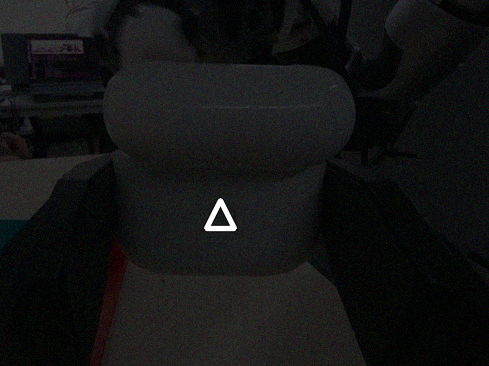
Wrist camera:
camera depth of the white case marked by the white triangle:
8.6 centimeters
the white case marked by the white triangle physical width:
4.9 centimeters
